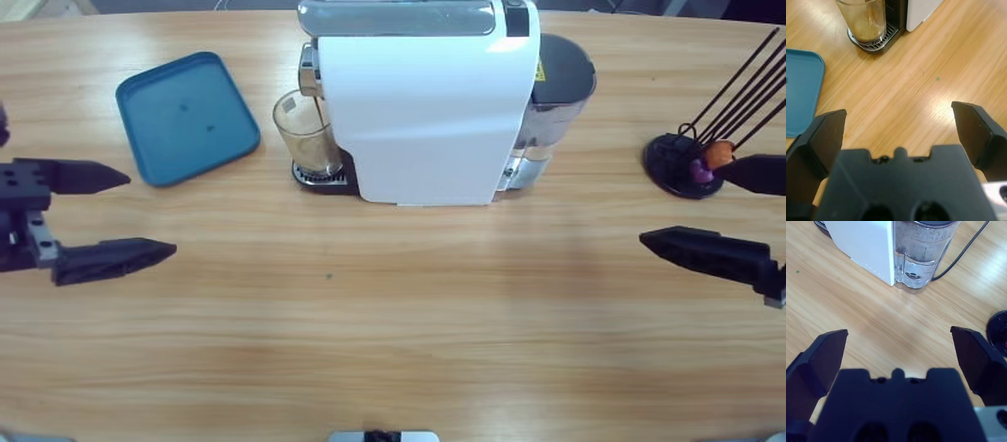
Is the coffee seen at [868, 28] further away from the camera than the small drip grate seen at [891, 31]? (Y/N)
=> N
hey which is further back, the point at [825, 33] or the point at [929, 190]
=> The point at [825, 33]
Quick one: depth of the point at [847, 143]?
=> 254 mm
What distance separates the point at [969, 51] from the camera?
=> 289 mm
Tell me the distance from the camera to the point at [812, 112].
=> 263 mm
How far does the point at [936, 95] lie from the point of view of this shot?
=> 271 mm
